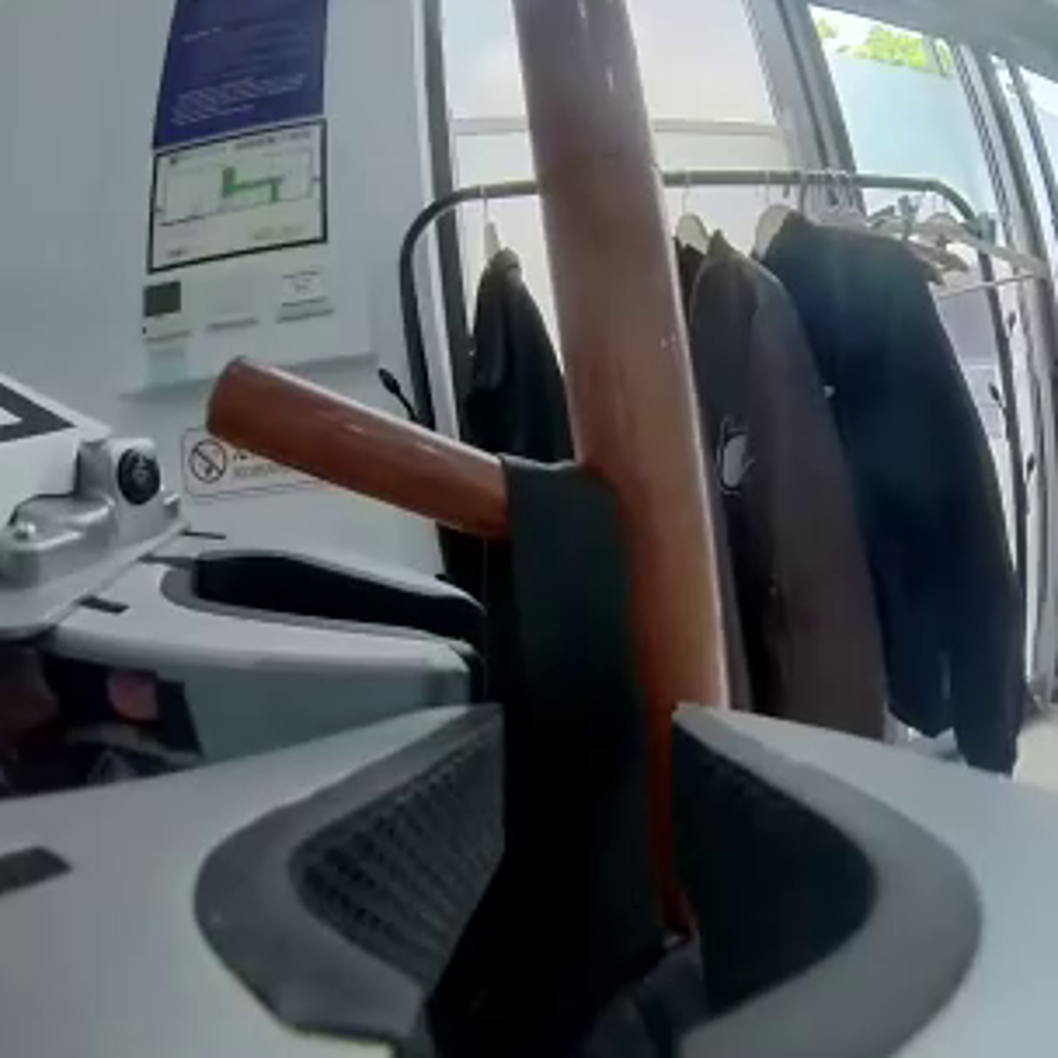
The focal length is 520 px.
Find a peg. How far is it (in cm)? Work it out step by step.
Location: (346, 440)
Endpoints: (348, 489), (378, 411)
Size in the image = √((378 − 348)² + (489 − 411)²) = 84 px
Real size ≈ 1.6 cm
Distance from the camera = focal length × real size ÷ size in the image = 520 × 1.6 ÷ 84 = 9.9 cm
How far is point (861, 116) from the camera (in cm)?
124.2
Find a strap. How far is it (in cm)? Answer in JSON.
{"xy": [565, 621], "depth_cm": 10.8}
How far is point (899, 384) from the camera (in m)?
0.549
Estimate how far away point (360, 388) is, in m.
0.702
